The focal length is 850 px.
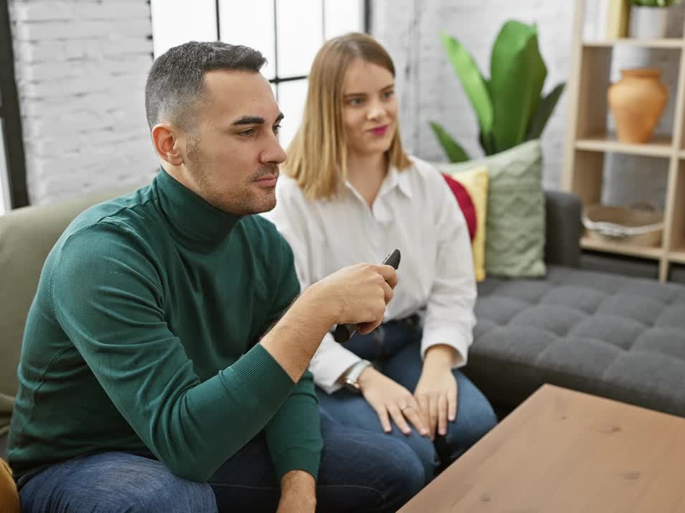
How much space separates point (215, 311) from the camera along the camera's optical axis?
1.47 m

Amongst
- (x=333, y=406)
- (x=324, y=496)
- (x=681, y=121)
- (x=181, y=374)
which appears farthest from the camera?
(x=681, y=121)

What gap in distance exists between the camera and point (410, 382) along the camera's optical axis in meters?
1.98

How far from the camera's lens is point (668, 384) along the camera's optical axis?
2.00 metres

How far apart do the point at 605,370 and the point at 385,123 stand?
82cm

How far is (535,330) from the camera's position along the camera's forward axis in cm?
233

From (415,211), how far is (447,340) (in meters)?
0.33

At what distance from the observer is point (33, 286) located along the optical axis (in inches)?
69.6

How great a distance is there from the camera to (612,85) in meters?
3.31

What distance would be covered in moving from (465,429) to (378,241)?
0.50 meters

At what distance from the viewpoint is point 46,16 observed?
2.15m

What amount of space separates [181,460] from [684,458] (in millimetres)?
879

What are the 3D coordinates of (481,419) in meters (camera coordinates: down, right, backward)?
(0.36, 0.31, -1.87)

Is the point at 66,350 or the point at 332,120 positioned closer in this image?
the point at 66,350

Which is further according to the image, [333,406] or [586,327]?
[586,327]

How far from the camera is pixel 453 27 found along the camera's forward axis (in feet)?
12.8

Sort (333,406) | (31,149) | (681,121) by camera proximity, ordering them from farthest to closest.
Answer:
(681,121) > (31,149) > (333,406)

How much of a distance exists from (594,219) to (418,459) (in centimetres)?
213

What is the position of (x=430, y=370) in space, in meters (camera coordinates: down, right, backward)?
(0.26, 0.20, -1.93)

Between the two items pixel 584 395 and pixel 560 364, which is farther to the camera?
pixel 560 364

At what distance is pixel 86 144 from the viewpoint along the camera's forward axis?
90.8 inches

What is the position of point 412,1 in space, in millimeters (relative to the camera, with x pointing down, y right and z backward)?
(-1135, 313, -3767)

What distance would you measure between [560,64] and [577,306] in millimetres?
1547
